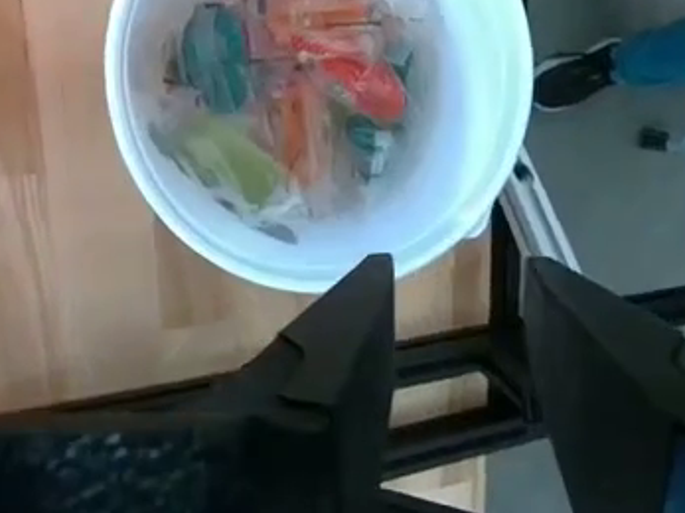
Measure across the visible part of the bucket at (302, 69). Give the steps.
Real span ≈ 14.3 cm
Edges: (109, 108), (525, 25)
Span in the image = √((525 − 109)² + (108 − 25)²) = 424 px
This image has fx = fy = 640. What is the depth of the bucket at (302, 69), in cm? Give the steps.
Depth = focal length × real span / span in the image = 640 × 14.3 / 424 = 21.6 cm
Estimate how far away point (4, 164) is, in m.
0.279
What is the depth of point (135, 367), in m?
0.316
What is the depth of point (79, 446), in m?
0.035
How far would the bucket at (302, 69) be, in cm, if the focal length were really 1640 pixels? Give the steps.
Depth = focal length × real span / span in the image = 1640 × 14.3 / 424 = 55.3 cm
